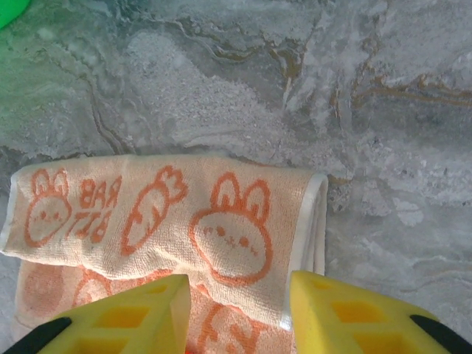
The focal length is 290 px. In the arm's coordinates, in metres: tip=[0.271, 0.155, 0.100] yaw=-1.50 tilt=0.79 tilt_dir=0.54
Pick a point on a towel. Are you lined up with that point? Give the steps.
Towel: at (170, 214)
Where the gripper would land, going straight down: (291, 271)
Gap right in the image: about -0.065 m
Gap up in the image: about 0.032 m
Image right, in the arm's axes = (cos(yaw), sin(yaw)) = (cos(-1.50), sin(-1.50)) = (0.071, -0.997)
Image up, in the arm's axes = (-sin(yaw), cos(yaw)) = (0.997, 0.071)
Move = gap right * image right + gap up * image up = -0.065 * (0.071, -0.997) + 0.032 * (0.997, 0.071) = (0.027, 0.067) m
Target = tip + move = (0.271, 0.155) + (0.027, 0.067) = (0.298, 0.222) m
Length of the move = sqrt(0.027^2 + 0.067^2) = 0.072 m
Lined up (within 0.02 m)? 0.072 >= 0.02, so no
